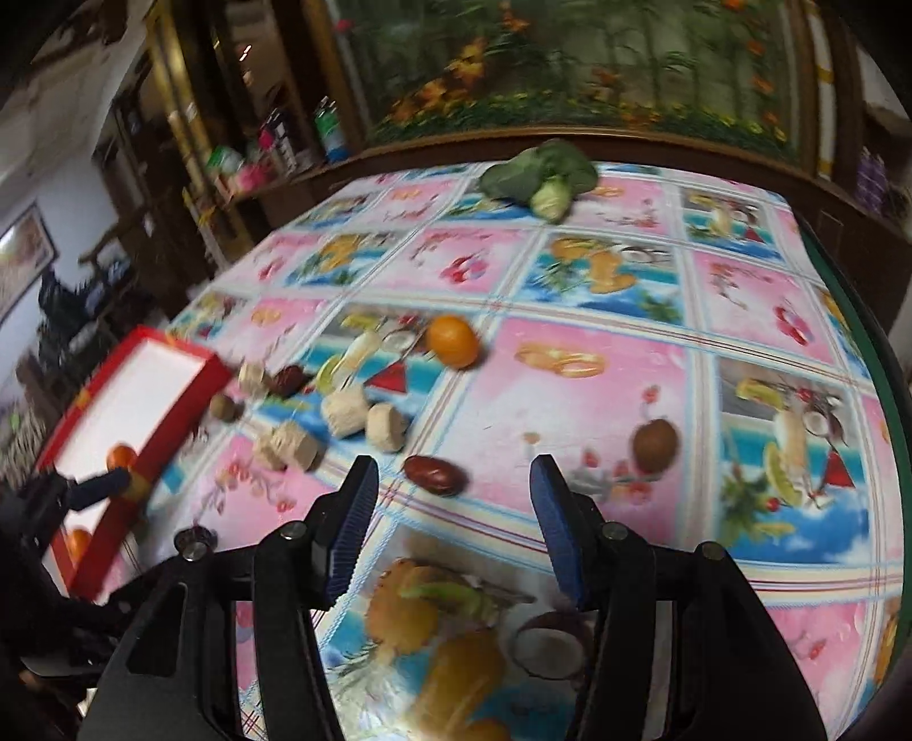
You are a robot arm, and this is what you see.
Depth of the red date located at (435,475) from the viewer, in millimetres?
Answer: 152
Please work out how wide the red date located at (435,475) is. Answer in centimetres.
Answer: 1.7
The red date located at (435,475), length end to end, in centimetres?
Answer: 3.2
